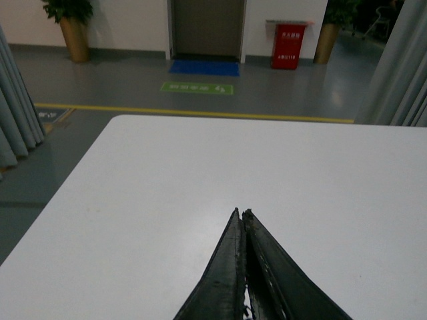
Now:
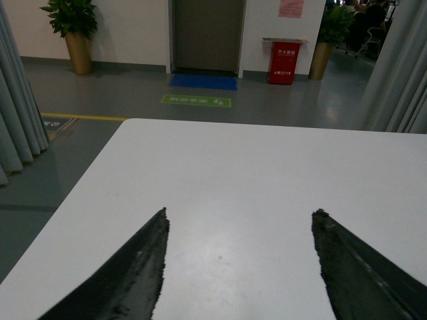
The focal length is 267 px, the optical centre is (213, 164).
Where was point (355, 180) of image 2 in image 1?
[367, 185]
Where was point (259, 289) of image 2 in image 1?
out of view
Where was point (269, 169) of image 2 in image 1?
[271, 173]
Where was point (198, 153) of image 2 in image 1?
[191, 155]
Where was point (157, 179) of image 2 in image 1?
[143, 188]
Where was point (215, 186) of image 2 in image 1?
[209, 195]
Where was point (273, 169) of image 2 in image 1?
[274, 173]
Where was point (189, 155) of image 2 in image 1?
[181, 157]
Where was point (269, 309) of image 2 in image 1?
out of view
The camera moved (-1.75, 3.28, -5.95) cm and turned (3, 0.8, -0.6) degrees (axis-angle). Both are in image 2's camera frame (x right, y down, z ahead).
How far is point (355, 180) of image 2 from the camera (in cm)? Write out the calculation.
Match in image 1: (367, 185)
Lens distortion: small
With the camera's turn undone = (367, 185) rotated by (-3, -0.8, 0.6) degrees = (363, 201)
Shift in y = 201 − 180 = 21 px
Pixels from centre = 201 − 164 = 37 px
Depth = (focal length × move down − pixels from centre × move ahead) / shift = (267 × 3.28 − 37 × (-5.95)) / 21 = (875.76 − (-220.15)) / 21 = 1095.91 / 21 = 52.2 cm
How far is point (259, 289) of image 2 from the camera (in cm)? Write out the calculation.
Match in image 1: out of view, so can't triangulate
Depth ≈ 30.0 cm
